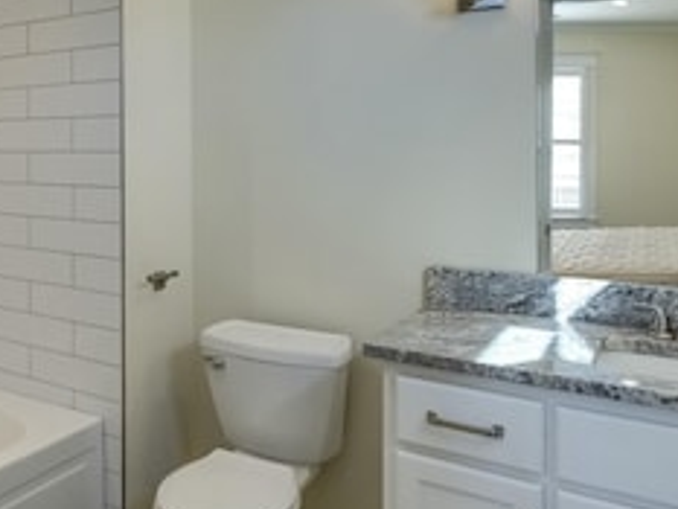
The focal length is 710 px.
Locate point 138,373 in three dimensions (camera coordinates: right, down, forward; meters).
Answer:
(-0.65, 0.38, 2.24)

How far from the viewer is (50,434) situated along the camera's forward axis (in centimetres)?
204

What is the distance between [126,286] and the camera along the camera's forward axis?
215cm

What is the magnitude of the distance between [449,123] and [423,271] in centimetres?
43

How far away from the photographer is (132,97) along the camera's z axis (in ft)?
6.90

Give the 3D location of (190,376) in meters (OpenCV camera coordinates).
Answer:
(-0.54, 0.42, 2.51)

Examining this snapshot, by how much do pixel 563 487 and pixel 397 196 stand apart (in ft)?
2.94

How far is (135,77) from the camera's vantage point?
2.11 m

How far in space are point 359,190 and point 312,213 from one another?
6.4 inches

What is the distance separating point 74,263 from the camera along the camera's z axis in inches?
85.8

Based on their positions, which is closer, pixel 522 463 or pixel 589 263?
pixel 522 463

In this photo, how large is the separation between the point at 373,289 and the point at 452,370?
67cm

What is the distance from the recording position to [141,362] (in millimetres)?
2249

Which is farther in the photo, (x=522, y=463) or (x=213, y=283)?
(x=213, y=283)

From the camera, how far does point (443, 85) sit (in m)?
2.14

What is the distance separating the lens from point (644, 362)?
1.82m

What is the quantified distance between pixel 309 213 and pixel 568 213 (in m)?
0.69

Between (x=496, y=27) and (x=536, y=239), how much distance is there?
579mm

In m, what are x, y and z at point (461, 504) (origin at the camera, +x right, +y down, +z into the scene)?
(0.21, 0.50, 1.69)

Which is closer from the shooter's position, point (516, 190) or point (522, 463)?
point (522, 463)

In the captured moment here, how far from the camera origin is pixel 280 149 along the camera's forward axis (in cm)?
232
